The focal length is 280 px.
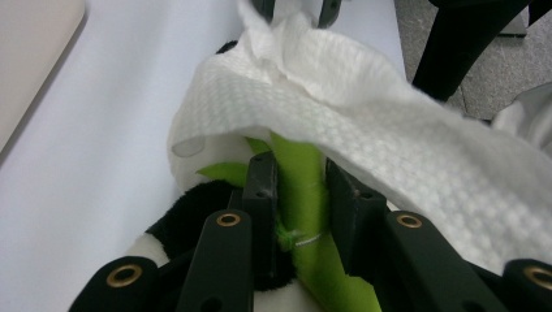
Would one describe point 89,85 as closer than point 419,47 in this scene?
Yes

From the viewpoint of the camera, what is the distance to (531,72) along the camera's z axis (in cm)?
106.0

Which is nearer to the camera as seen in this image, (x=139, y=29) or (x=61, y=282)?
(x=61, y=282)

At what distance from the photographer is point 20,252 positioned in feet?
0.68

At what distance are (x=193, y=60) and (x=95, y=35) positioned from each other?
0.11 m

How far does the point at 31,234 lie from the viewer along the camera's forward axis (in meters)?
0.21

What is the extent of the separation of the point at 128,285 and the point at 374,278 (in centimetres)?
6.3

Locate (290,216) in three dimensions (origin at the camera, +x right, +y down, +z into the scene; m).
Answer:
(0.006, 0.022, 0.100)

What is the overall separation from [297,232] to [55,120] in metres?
0.26

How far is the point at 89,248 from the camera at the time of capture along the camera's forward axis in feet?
0.68

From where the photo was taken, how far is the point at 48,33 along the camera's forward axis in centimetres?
24.6

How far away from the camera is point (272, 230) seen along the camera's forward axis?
0.08 meters

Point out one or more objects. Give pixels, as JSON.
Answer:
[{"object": "wipe", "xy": [363, 122]}]

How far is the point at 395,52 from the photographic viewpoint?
27.2cm

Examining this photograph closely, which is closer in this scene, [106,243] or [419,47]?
[106,243]

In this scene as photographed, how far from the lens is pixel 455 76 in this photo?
0.42 metres

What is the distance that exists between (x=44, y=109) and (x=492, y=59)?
1379mm

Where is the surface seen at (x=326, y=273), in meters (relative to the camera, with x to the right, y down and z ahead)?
(0.016, 0.038, 0.089)
